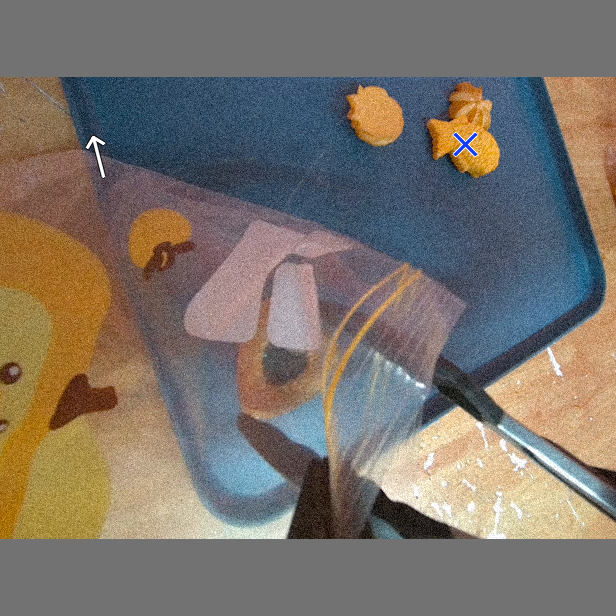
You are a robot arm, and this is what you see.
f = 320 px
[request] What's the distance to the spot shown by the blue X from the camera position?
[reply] 23.3 centimetres.
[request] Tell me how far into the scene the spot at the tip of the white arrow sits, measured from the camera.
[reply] 17.1 centimetres.
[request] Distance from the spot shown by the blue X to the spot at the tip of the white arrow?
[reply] 24.3 centimetres.
